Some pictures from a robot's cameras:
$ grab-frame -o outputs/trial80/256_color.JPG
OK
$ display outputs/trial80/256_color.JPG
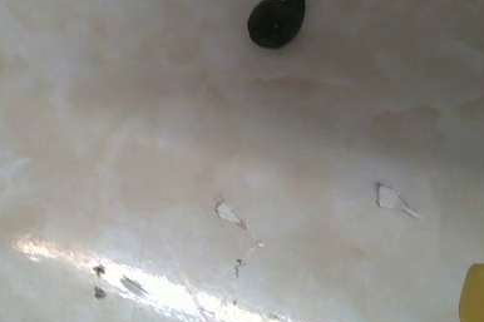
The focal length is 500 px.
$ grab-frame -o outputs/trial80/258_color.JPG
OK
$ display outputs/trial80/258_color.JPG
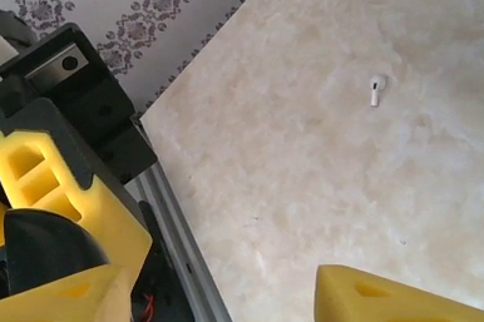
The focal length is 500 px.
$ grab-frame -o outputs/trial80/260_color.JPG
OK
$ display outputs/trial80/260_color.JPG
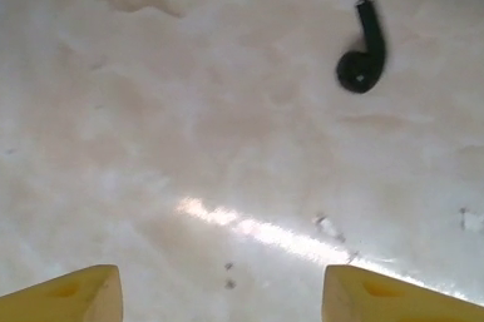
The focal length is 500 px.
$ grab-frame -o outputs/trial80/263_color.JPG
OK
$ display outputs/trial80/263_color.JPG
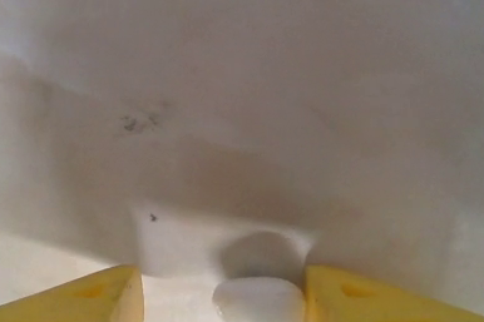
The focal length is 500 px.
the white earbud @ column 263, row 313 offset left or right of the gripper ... Right by 0.008 metres.
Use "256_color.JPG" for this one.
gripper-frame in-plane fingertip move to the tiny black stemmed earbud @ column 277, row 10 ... Right by 0.017 metres, up by 0.032 metres.
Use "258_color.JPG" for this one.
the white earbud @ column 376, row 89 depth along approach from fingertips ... 0.380 metres.
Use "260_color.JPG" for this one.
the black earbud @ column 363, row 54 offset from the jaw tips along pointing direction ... 0.093 metres.
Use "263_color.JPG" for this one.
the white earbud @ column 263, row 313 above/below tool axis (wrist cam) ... Down by 0.002 metres.
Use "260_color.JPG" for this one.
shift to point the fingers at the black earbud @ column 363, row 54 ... Right by 0.050 metres, up by 0.013 metres.
